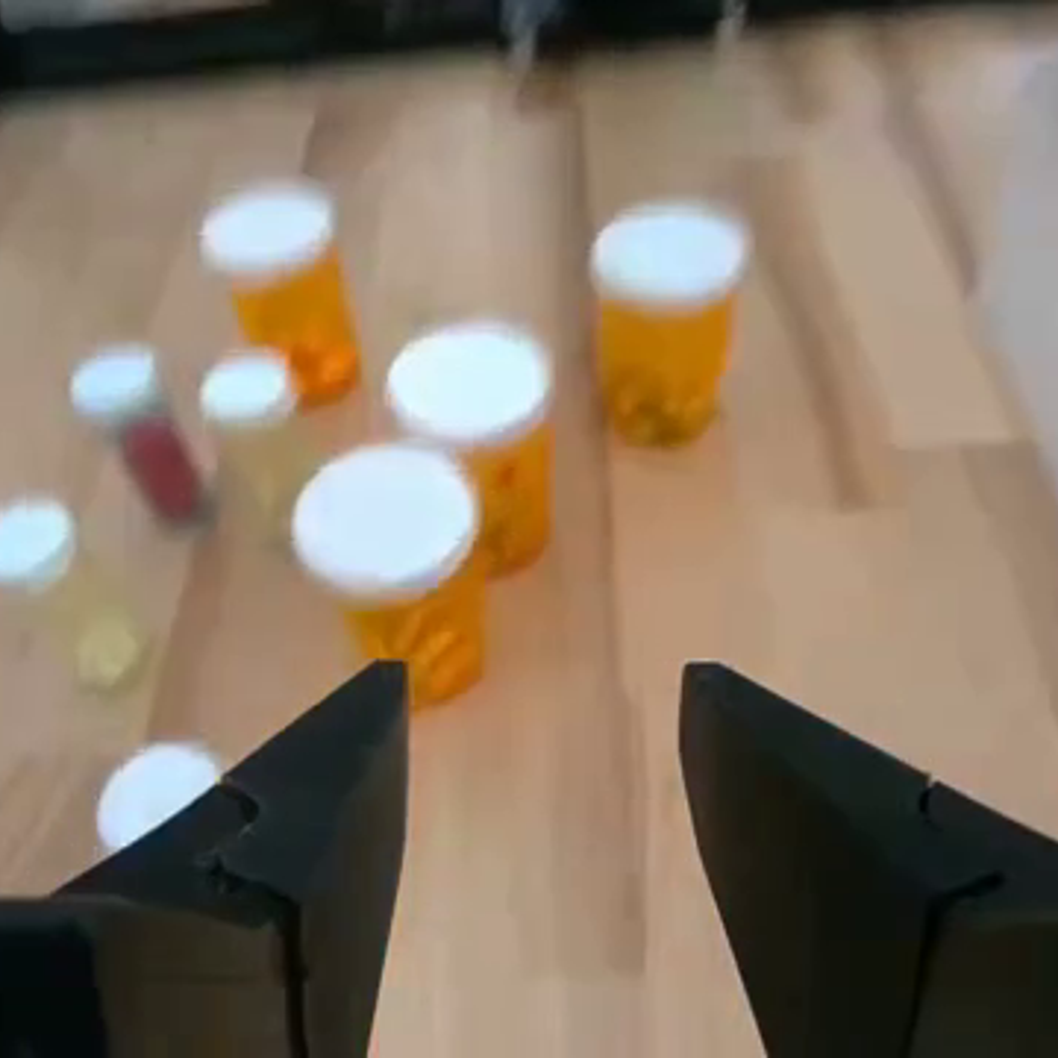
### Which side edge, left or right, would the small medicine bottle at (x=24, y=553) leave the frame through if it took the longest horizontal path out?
right

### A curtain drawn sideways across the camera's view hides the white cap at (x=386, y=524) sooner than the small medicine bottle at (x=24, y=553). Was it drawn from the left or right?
right

